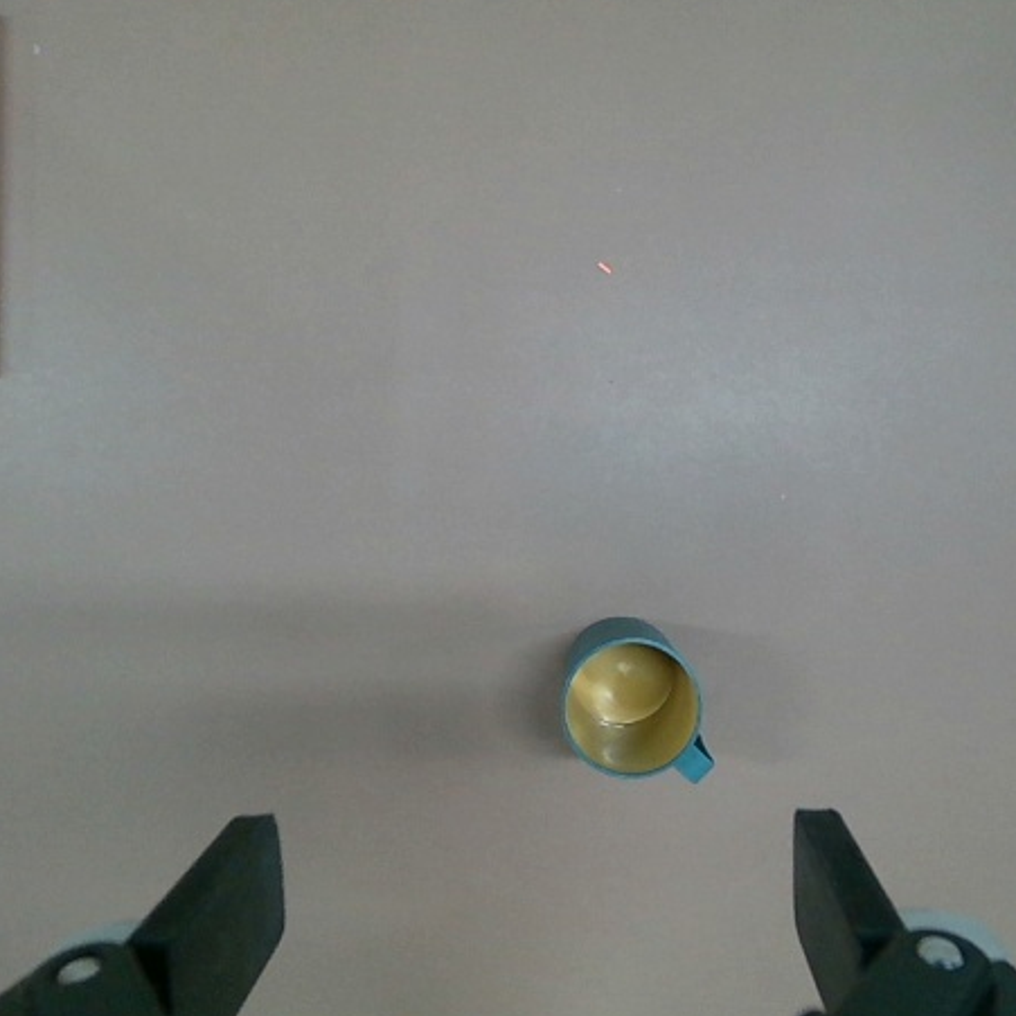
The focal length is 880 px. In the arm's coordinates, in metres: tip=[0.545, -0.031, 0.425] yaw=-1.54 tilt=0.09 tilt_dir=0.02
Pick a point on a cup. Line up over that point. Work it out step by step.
Cup: at (629, 701)
Spot straight below the gripper: (573, 583)
Offset right in the image ≈ 0.037 m
Offset up in the image ≈ -0.081 m
Image right, in the arm's axes = (cos(yaw), sin(yaw)) = (cos(-1.54), sin(-1.54)) = (0.031, -1.000)
Image up, in the arm's axes = (-sin(yaw), cos(yaw)) = (1.000, 0.031)
Move = offset right × image right + offset up × image up = 0.037 × (0.031, -1.000) + (-0.081) × (1.000, 0.031) = (-0.080, -0.040) m
Target = tip + move = (0.545, -0.031) + (-0.080, -0.040) = (0.465, -0.071) m
Distance to move = √((-0.080)² + (-0.040)²) = 0.089 m
Lined up to begin with (within 0.02 m)? 0.089 ≥ 0.02, so no
